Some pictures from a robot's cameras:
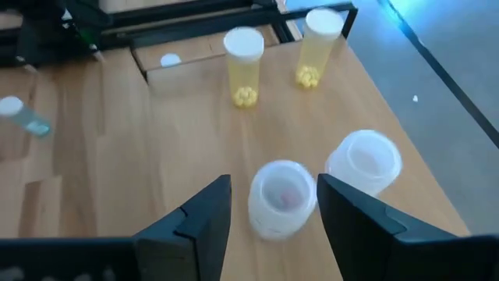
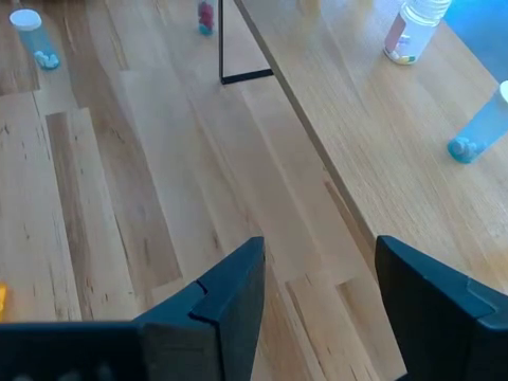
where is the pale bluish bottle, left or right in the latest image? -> Left.
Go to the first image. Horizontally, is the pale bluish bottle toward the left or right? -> Left.
